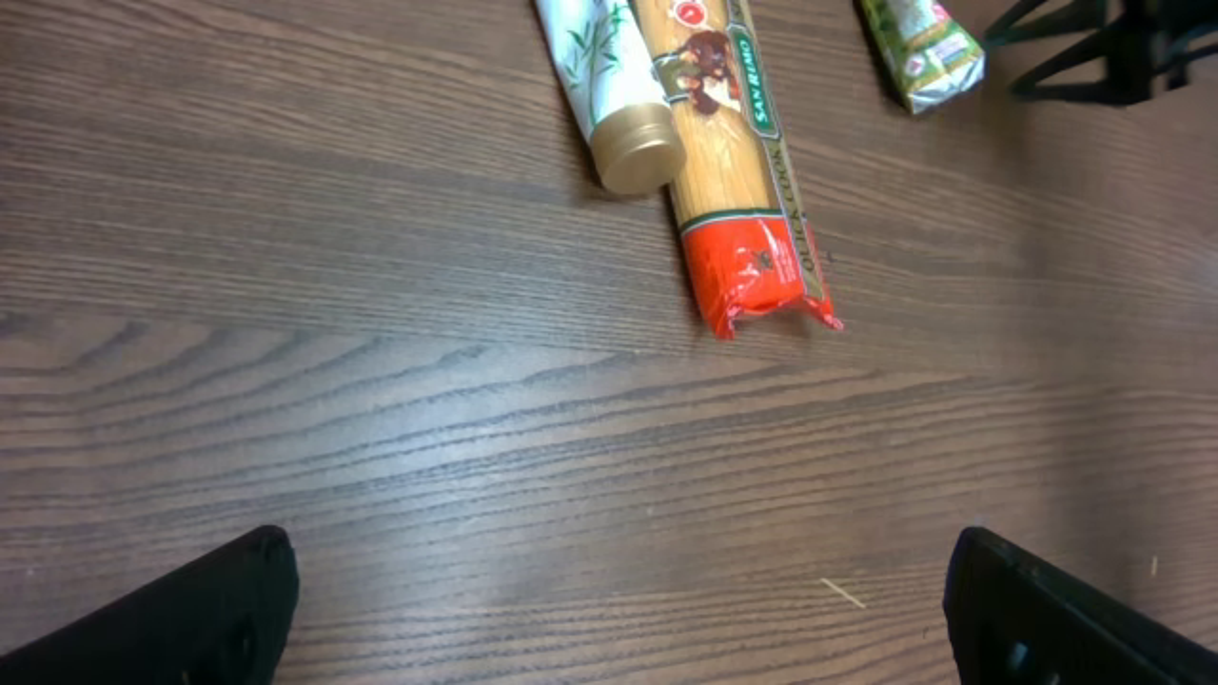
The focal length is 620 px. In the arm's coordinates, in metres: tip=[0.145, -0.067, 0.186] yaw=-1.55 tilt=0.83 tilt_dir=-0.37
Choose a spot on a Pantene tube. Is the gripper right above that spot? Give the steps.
Pantene tube: at (598, 48)
Where the gripper would land: (433, 539)
Offset right in the picture ~ 0.059 m
Offset up in the picture ~ 0.254 m
Picture right, in the arm's axes = (cos(yaw), sin(yaw)) = (cos(-1.55), sin(-1.55)) = (0.021, -1.000)
Picture up, in the arm's axes = (-sin(yaw), cos(yaw)) = (1.000, 0.021)
Move = offset right * picture right + offset up * picture up = 0.059 * (0.021, -1.000) + 0.254 * (1.000, 0.021) = (0.255, -0.054) m
New position = tip + move = (0.145, -0.067) + (0.255, -0.054) = (0.400, -0.121) m
Distance to move = sqrt(0.255**2 + (-0.054)**2) = 0.261 m
Lined up (within 0.02 m)? 0.261 >= 0.02, so no
